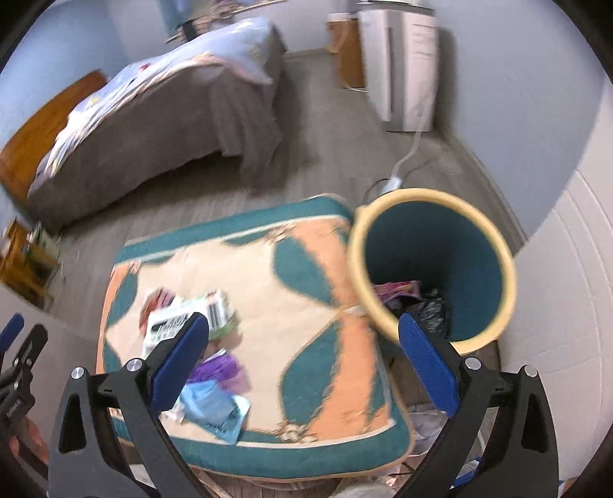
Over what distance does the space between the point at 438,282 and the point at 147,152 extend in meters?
1.050

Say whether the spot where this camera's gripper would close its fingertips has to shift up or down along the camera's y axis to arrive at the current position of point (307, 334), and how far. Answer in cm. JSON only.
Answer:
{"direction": "down", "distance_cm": 6.8}

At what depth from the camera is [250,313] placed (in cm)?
31.9

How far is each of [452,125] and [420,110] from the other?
0.503 ft

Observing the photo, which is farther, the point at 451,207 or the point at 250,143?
the point at 250,143

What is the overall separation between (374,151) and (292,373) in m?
0.840

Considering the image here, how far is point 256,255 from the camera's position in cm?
36.7

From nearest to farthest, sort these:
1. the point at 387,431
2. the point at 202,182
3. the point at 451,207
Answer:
the point at 387,431, the point at 451,207, the point at 202,182

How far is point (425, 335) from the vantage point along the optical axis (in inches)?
3.21

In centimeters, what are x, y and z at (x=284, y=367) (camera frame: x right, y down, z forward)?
(-2.4, 14.5, 26.7)

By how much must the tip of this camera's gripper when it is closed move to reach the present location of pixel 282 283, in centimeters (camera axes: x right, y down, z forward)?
(-3.1, 1.0, 20.3)

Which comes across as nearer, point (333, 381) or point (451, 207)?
point (333, 381)

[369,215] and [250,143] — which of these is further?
[250,143]

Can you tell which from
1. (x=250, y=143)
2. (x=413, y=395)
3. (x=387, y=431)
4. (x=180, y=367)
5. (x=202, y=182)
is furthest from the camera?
(x=202, y=182)

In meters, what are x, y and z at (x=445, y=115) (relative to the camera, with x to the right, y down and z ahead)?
(0.616, -0.588, 0.760)

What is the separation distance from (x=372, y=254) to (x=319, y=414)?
0.267 meters

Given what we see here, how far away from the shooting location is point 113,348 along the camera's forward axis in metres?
0.314

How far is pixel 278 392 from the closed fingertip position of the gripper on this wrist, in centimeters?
18.4

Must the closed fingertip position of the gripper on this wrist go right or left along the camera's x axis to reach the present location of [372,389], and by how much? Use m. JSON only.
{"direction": "right", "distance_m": 0.080}

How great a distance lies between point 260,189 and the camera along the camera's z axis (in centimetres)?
81.2

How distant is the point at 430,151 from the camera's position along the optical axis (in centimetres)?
79.3

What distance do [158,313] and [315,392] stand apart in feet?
0.829

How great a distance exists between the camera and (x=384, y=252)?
1.356 ft

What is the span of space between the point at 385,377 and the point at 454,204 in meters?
0.286

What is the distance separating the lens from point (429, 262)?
43.4cm

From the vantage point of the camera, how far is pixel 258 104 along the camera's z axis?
71.2 centimetres

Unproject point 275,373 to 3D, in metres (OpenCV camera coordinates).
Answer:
(-0.035, 0.152, 0.265)
